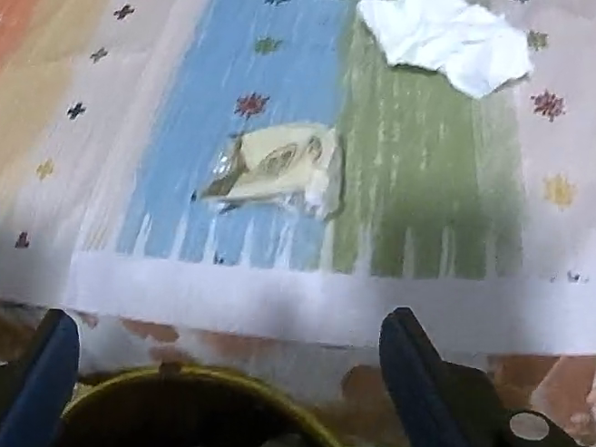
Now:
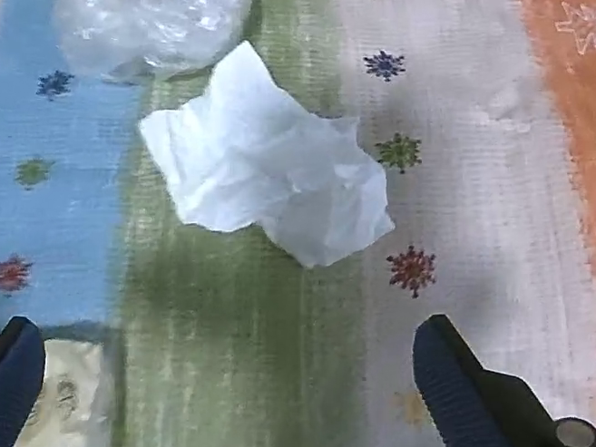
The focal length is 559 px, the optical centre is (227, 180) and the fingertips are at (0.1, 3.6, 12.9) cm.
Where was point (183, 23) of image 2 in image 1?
out of view
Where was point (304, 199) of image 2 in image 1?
[475, 51]
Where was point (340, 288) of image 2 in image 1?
[500, 113]
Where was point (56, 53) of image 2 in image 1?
out of view
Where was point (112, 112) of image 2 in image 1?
[328, 12]
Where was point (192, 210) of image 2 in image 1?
[398, 55]
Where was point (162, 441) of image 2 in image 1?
[375, 206]
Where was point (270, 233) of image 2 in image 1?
[451, 76]
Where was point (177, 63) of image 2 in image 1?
out of view
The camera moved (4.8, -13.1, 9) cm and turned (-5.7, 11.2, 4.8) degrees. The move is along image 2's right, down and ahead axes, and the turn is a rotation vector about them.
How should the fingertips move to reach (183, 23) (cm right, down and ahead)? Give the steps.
In image 1: out of view, so can't triangulate
Depth by eye ≈ 24.9 cm
Right of the camera ≈ -2.0 cm
Down from the camera ≈ -7.2 cm
Offset = (right, down, depth) - fingertips = (-2.0, -7.2, 24.9) - (0.1, 3.6, 12.9) = (-2.1, -10.8, 12.0) cm
Between the fingers? no
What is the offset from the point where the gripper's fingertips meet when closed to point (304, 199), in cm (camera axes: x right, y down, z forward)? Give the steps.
In image 1: (475, 51)
Lens distortion: too large to triangulate
Depth by eye ≈ 23.3 cm
Right of the camera = (x - centre x) · depth / focal length = (304 - 227) · 23.3 / 559 = 3.2 cm
Down from the camera = (y - centre y) · depth / focal length = (199 - 180) · 23.3 / 559 = 0.8 cm
Offset = (right, down, depth) - fingertips = (3.2, 0.8, 23.3) - (0.1, 3.6, 12.9) = (3.1, -2.8, 10.4) cm
Between the fingers? no
